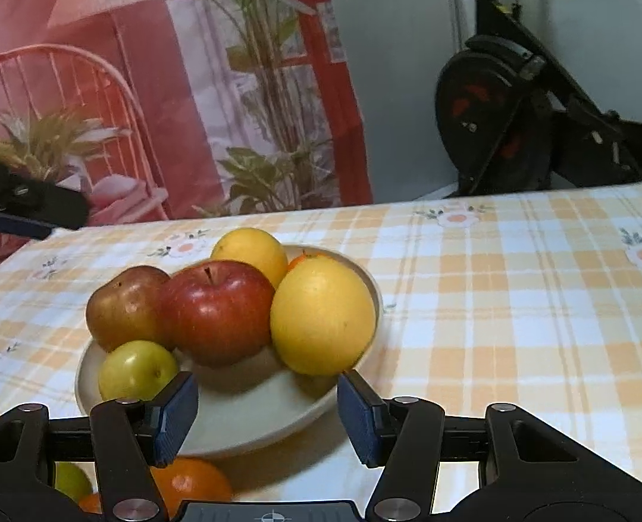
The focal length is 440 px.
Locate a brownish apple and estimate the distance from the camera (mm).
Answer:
(128, 312), 252 mm

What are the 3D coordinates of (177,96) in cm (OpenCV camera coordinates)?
(-26.1, -31.1, 76.1)

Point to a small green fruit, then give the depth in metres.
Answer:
[138, 370], 0.215 metres

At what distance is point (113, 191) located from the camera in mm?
734

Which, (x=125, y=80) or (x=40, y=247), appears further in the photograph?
(x=125, y=80)

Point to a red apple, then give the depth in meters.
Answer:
(220, 312), 0.231 meters

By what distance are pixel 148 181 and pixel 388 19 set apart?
1.009 meters

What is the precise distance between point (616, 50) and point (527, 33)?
310mm

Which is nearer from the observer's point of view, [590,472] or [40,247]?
[590,472]

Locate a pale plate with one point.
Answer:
(247, 425)

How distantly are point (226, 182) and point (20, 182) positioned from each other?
0.747 metres

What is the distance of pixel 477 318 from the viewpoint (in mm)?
263

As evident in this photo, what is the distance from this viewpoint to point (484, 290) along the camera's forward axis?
285 millimetres

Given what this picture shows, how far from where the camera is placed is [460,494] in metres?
0.164

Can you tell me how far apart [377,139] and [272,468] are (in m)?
1.370

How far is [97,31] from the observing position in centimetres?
62.4

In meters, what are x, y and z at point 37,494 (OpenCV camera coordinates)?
(-0.042, 0.035, 0.050)

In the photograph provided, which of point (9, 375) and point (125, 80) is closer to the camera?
point (9, 375)

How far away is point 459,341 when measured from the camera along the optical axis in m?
0.249

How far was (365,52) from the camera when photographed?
1322 mm

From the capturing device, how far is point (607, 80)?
103.2 centimetres

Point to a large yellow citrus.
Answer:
(324,318)
